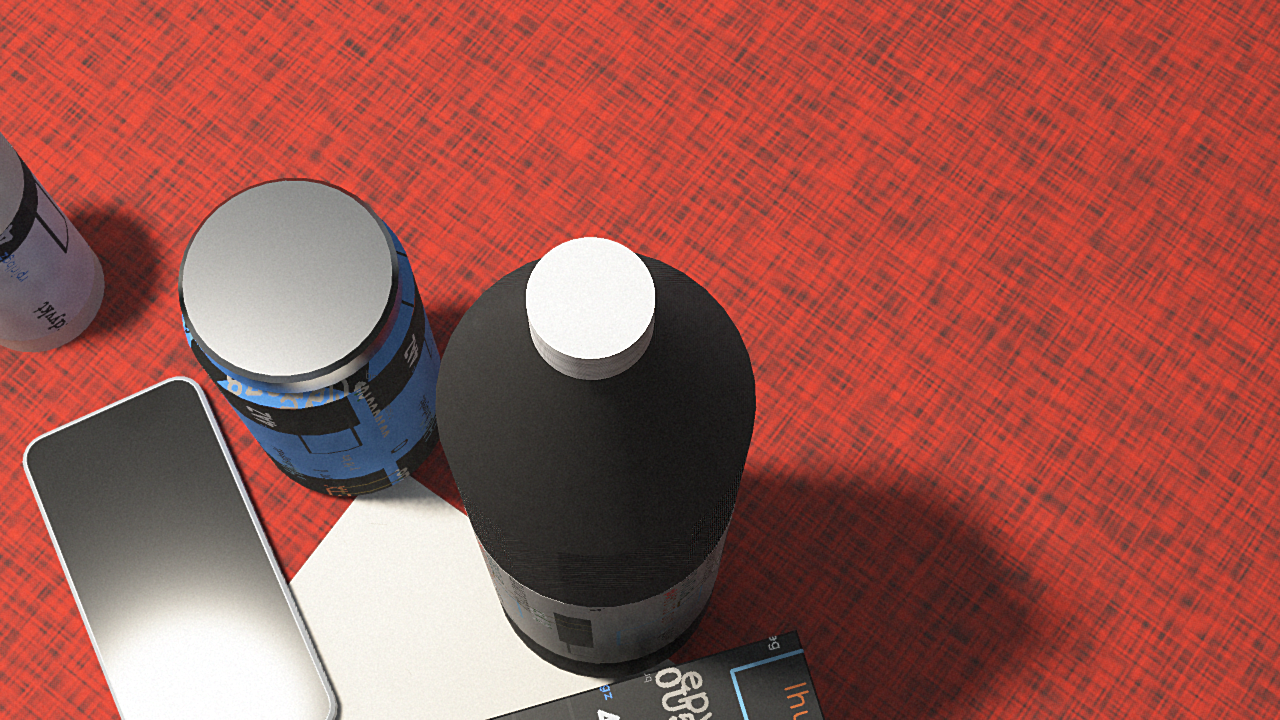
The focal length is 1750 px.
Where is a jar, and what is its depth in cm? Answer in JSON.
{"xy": [314, 333], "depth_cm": 57.3}
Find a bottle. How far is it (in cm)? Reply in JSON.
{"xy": [598, 450], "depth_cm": 43.7}
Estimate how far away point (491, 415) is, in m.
0.45
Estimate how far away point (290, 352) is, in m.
0.57
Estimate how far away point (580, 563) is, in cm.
47.7
